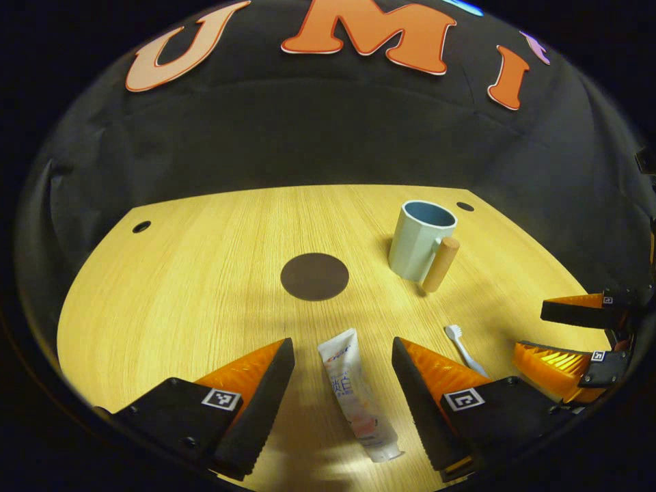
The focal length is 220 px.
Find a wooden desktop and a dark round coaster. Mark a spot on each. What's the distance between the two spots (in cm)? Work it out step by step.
Wooden desktop: at (193, 272), depth ~ 28.1 cm
Dark round coaster: at (315, 275), depth ~ 30.9 cm
Difference across the image ~ 19.4 cm
Depth difference = 30.9 - 28.1 = 2.8 cm
Distance = sqrt(difference across the image**2 + depth difference**2) = sqrt(19.4**2 + 2.8**2) = 19.6 cm
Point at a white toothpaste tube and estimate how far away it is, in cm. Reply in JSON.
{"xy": [356, 395], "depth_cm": 16.1}
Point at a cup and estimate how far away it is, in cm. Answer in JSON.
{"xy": [419, 238], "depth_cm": 27.0}
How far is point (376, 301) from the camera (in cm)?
28.2
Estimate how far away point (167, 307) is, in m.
0.22
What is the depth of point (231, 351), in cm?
20.0
